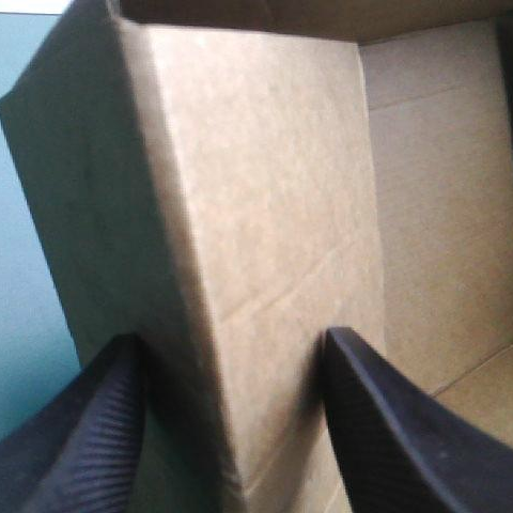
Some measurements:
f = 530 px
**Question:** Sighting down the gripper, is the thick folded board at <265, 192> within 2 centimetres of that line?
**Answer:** no

